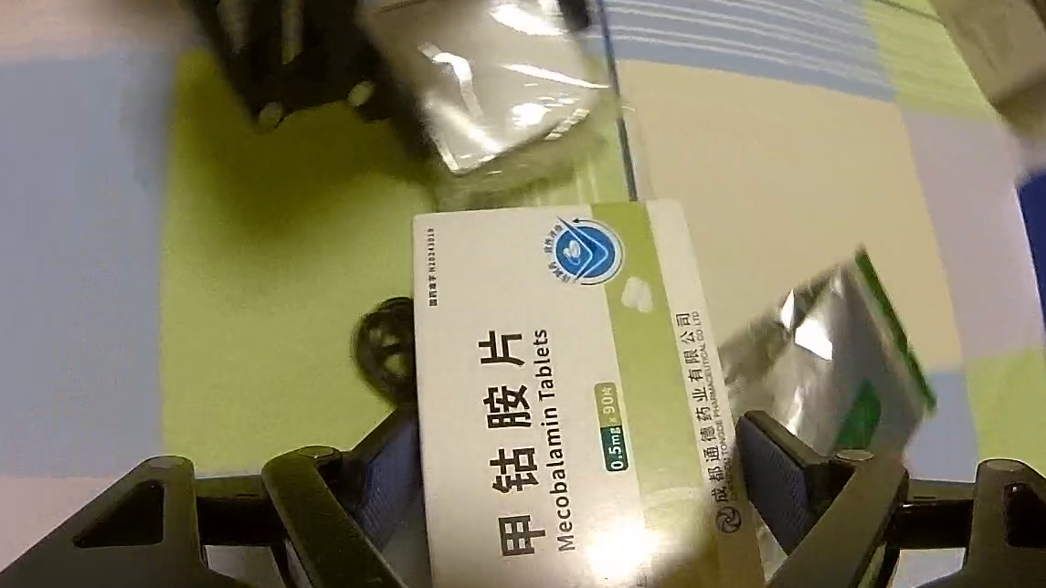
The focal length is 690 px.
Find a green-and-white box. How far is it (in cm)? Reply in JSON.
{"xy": [573, 399], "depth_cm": 13.1}
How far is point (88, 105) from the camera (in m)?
0.174
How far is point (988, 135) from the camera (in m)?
0.362
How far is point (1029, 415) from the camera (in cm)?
31.1
